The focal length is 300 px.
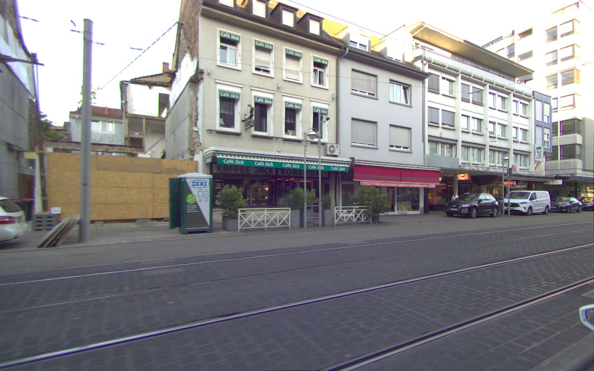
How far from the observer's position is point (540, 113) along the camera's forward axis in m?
35.1

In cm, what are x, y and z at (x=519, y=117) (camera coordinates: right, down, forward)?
(2401, -735, 3325)

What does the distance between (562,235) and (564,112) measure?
141ft

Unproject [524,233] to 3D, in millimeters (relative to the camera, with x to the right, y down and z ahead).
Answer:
(7753, 1512, 10462)

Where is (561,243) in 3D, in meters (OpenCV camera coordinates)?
(7.26, 1.49, 8.41)

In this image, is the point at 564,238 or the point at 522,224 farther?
the point at 522,224

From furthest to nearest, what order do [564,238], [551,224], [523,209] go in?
[523,209] > [551,224] > [564,238]

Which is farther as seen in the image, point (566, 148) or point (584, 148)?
point (566, 148)

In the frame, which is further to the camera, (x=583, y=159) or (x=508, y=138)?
(x=583, y=159)

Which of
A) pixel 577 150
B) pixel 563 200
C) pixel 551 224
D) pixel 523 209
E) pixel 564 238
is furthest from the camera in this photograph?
pixel 577 150

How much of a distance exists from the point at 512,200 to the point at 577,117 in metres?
28.8

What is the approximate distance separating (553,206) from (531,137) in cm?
924

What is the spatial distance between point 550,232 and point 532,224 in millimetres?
2682

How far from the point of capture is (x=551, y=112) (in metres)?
42.4

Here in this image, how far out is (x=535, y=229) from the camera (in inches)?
449

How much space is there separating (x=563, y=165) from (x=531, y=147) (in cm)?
1233

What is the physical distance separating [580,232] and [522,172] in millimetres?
22774

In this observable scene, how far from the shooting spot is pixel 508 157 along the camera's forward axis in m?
29.0

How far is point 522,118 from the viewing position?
33.6 metres

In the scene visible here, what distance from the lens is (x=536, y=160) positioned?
37.0 metres

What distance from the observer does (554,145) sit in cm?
4202

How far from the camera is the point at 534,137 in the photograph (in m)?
34.5

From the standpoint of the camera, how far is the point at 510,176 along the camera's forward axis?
100 ft
